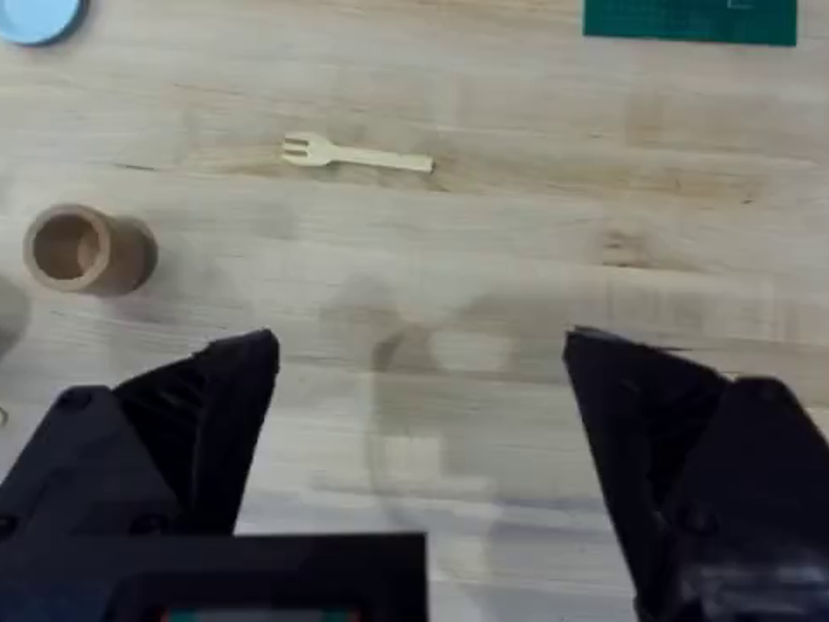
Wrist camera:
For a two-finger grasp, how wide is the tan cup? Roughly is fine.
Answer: 5 cm.
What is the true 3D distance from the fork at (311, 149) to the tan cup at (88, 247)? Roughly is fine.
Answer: 17 cm.
